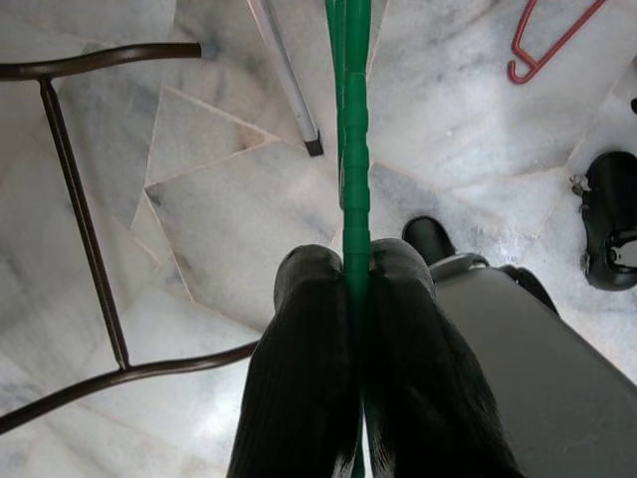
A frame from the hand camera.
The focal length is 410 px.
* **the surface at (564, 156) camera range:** 22.3 inches
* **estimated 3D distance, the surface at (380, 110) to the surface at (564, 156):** 10.6 inches
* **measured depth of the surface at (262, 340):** 2.6 inches
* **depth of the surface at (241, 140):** 24.5 inches
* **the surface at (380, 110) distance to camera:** 23.1 inches
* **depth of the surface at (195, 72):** 24.2 inches
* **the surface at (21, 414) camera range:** 19.4 inches
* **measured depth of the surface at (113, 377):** 22.1 inches
